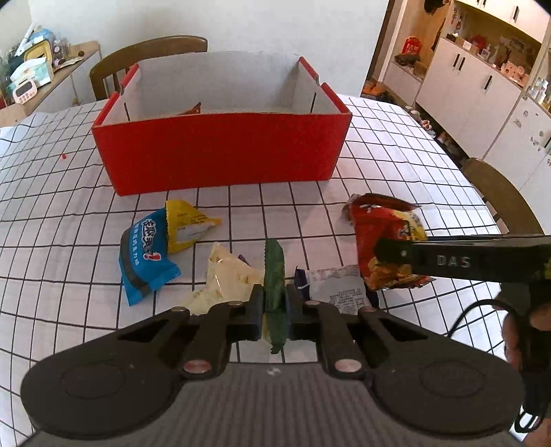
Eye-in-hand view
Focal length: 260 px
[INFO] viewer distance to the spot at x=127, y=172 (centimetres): 25.5
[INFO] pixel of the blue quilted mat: Can't see any blue quilted mat
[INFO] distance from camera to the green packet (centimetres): 13.3
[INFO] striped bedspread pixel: Can't see any striped bedspread
